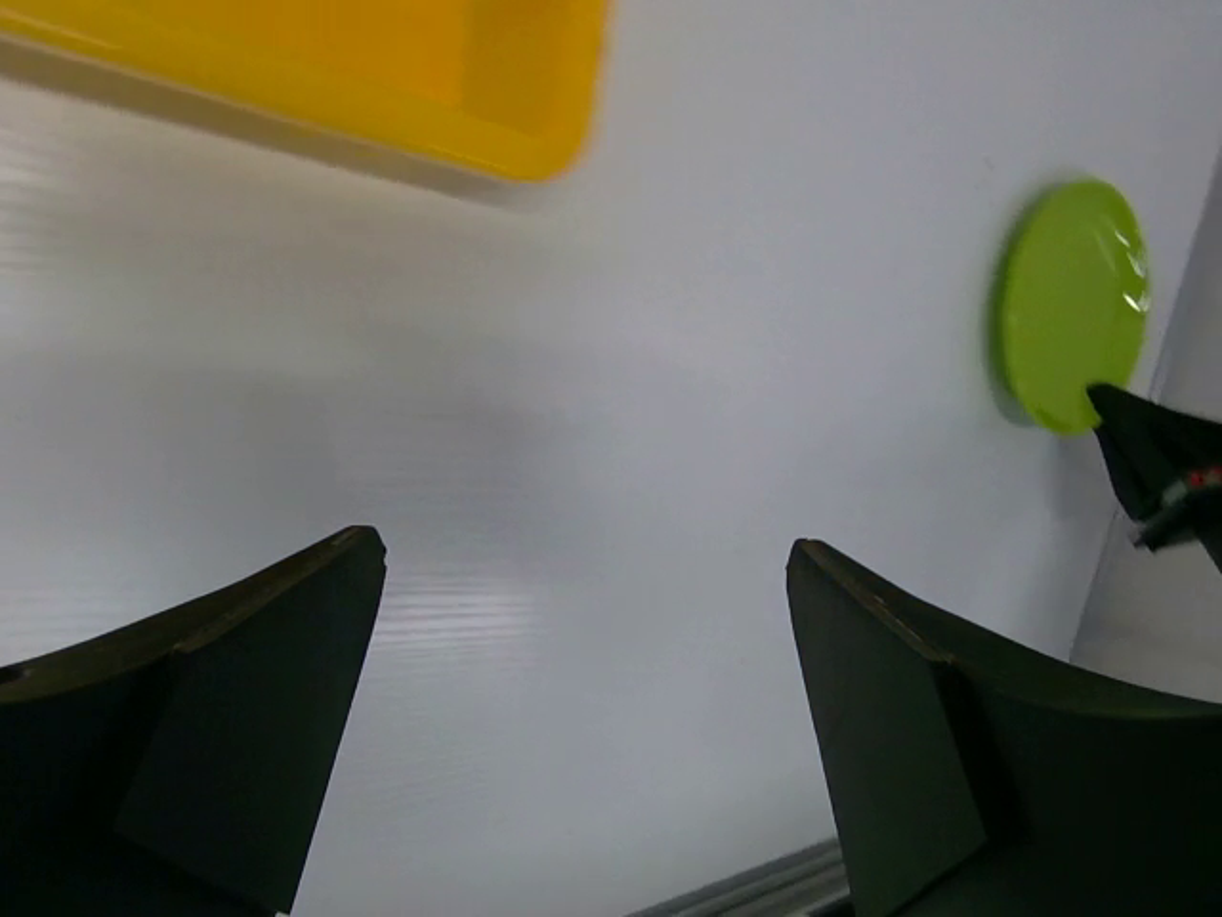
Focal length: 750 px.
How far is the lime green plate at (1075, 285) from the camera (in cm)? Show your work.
Physical size ≈ 15.8 cm
Opposite edges: (1073, 184), (1073, 432)
Size in the image = 432 − 184 = 248 px
Distance from the camera = focal length × physical size / size in the image = 750 × 15.8 / 248 = 47.8 cm
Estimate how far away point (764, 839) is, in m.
0.43
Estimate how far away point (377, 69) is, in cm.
21.6
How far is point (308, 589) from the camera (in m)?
0.12
